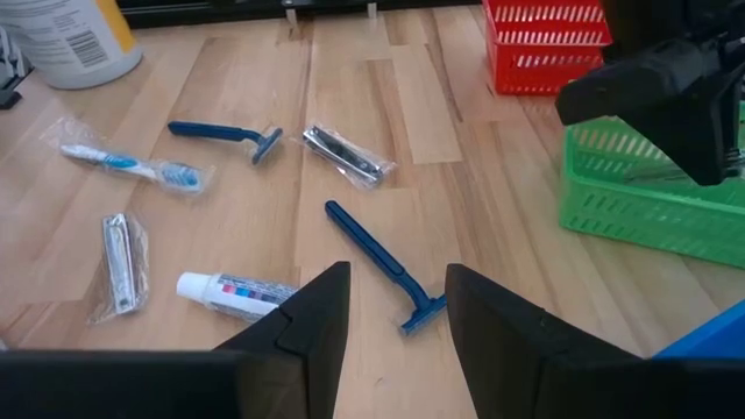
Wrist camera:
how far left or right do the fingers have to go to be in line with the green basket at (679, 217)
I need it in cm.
17.4 cm right
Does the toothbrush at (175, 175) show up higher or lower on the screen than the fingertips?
higher
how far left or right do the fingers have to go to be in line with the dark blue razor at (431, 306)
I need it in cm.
2.5 cm right
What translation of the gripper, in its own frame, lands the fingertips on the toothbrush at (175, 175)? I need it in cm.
16.2 cm left, then 2.0 cm down, then 18.6 cm forward
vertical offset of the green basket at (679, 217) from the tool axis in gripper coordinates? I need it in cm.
2.7 cm down
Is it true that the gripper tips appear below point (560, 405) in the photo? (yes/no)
no
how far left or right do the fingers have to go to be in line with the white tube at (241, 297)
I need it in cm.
8.5 cm left
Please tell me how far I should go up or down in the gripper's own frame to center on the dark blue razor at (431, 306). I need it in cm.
7.4 cm down
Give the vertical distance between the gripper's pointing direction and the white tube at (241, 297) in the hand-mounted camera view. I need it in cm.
6.7 cm down
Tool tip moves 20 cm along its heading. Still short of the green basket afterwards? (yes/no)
no
